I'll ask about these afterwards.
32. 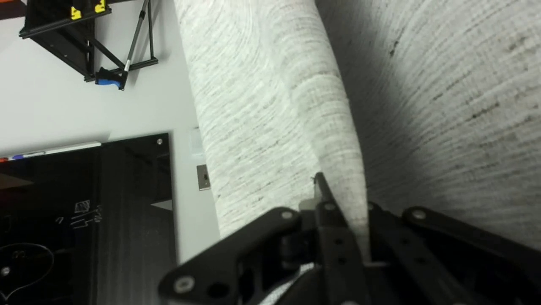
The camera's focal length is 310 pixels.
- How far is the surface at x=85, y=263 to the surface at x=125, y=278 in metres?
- 0.20 m
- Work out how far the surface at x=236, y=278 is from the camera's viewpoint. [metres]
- 0.09 m
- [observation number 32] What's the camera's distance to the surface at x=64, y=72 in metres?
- 1.66 m
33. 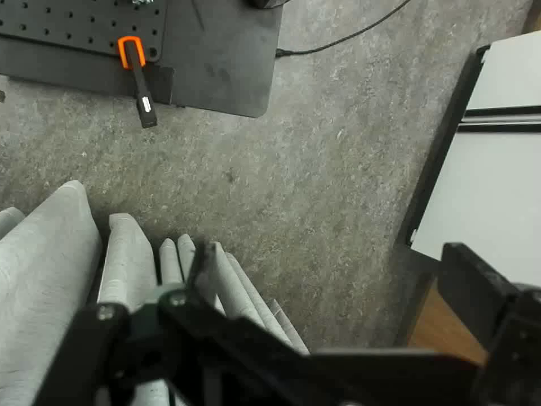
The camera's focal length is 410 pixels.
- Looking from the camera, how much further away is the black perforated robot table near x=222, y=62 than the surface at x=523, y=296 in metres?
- 0.46 m
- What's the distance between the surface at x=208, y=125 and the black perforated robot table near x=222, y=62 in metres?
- 0.95 m
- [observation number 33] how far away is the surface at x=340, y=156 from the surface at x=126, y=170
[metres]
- 0.84 m
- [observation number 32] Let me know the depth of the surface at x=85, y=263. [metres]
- 1.32 m
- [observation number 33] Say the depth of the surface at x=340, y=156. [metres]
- 1.70 m
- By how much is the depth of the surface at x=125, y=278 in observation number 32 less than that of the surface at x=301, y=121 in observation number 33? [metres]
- 0.33 m
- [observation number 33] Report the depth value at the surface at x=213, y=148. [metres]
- 1.54 m
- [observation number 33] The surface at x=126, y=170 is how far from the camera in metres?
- 1.46 m
